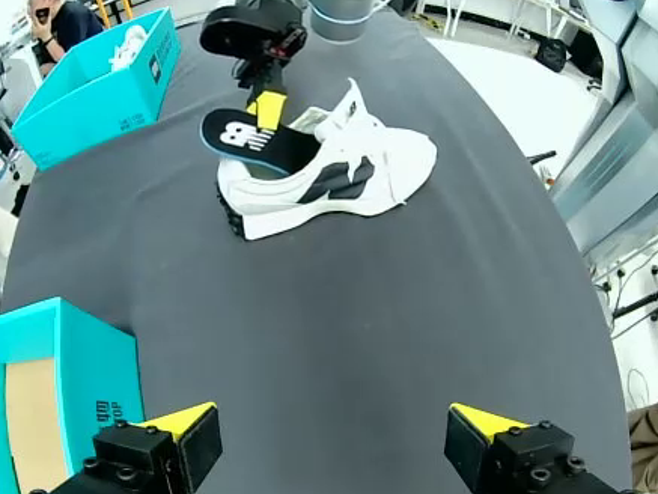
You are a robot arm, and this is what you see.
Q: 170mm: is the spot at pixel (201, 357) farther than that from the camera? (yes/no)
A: Yes.
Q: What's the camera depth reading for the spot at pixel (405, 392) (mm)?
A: 304
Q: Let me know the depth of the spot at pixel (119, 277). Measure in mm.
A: 353
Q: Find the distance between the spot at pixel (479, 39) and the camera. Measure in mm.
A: 2510
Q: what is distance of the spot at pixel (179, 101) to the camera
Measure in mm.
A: 532
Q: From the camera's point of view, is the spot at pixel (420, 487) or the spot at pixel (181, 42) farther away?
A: spot at pixel (181, 42)
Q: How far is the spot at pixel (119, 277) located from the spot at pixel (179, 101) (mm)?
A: 373
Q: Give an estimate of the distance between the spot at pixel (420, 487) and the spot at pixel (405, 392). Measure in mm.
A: 110
